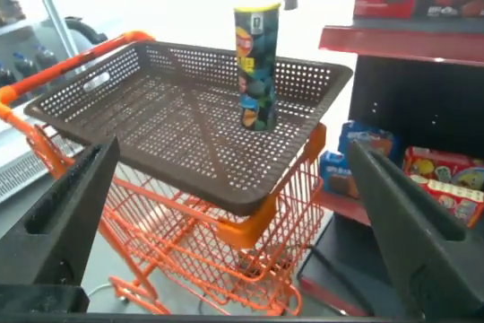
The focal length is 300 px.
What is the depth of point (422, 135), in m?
0.676
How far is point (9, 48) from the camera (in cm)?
137.5
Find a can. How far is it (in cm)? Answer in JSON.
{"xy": [256, 66], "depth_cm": 43.5}
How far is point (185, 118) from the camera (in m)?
0.572
